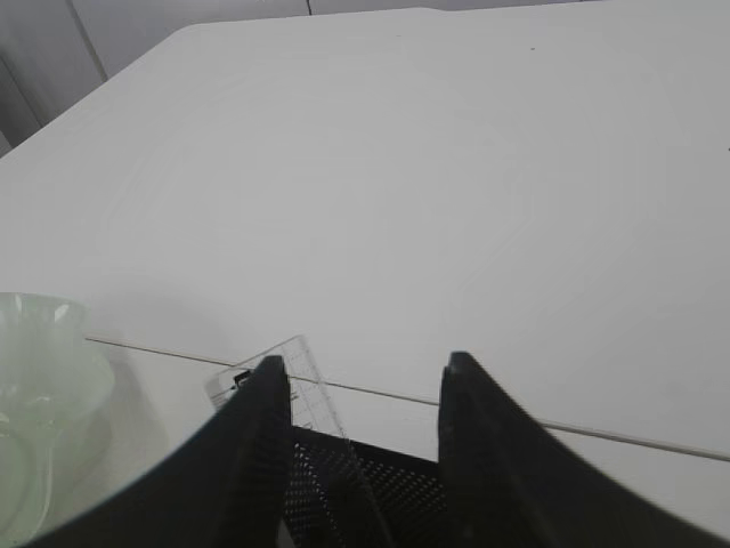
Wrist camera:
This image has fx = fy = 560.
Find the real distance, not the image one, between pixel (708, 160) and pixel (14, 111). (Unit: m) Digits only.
1.489
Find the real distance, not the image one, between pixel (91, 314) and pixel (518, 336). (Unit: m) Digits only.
0.301
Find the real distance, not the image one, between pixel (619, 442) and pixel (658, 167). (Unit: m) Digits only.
0.233
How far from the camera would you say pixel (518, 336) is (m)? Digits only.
0.322
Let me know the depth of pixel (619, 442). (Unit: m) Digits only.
0.264
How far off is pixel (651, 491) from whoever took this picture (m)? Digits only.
0.245
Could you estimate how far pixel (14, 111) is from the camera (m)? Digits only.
1.369
